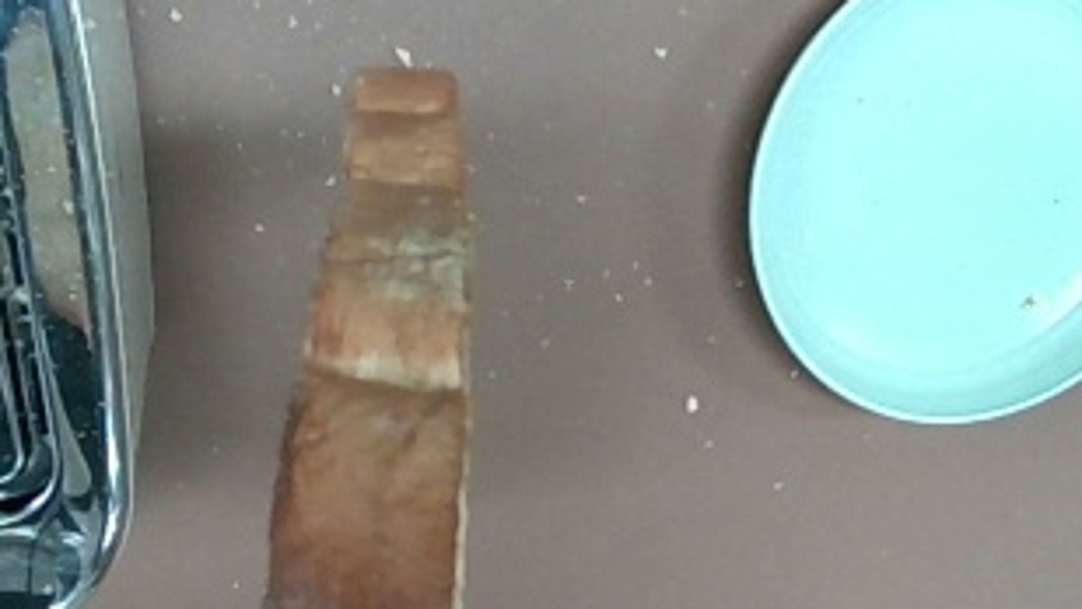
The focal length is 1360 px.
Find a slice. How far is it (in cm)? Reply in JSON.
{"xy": [365, 498], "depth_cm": 13.2}
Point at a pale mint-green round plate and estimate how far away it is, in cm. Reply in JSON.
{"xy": [982, 173], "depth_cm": 55.1}
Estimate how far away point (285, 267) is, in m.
0.517
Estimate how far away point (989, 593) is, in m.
0.629
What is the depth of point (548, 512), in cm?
57.3
